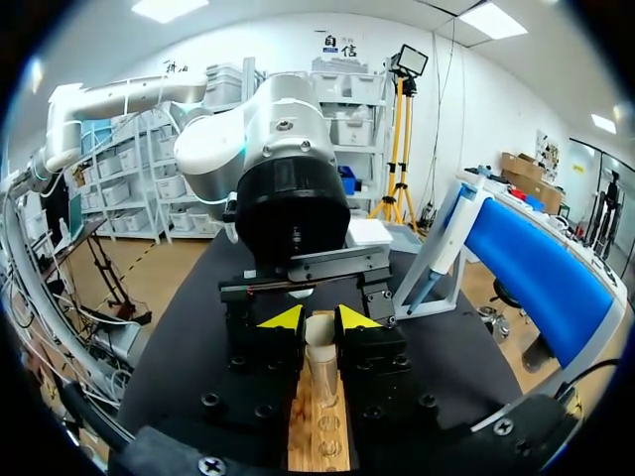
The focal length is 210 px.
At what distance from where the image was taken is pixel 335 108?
178.6cm

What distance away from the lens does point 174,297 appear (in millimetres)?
386

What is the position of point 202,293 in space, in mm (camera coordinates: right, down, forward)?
(-276, 141, 415)

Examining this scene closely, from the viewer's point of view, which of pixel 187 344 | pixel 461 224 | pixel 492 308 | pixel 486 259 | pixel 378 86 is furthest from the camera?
pixel 378 86

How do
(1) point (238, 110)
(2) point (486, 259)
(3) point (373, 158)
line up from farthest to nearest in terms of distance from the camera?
(3) point (373, 158)
(1) point (238, 110)
(2) point (486, 259)

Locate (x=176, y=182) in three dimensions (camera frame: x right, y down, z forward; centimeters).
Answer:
(-147.7, -49.8, 170.6)

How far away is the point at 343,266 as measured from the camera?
0.480 feet

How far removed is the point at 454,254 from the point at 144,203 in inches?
106.66

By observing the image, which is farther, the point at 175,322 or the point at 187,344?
the point at 175,322

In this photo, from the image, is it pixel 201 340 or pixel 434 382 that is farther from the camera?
pixel 201 340

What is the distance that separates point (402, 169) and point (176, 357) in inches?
79.17

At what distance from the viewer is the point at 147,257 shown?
173.1 cm

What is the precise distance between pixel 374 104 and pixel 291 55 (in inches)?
44.97

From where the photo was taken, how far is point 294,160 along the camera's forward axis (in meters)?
0.106

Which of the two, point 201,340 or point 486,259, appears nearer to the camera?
point 486,259

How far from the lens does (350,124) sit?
148.4 cm

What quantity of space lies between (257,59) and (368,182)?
1885 mm

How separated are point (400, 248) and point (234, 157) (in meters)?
0.464

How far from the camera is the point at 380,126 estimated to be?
1813mm

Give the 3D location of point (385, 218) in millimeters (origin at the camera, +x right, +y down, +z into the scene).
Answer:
(578, -123, 1842)

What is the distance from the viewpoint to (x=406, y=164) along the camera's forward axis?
180.8cm

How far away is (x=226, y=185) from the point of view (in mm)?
257

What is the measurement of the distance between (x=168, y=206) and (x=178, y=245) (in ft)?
1.760
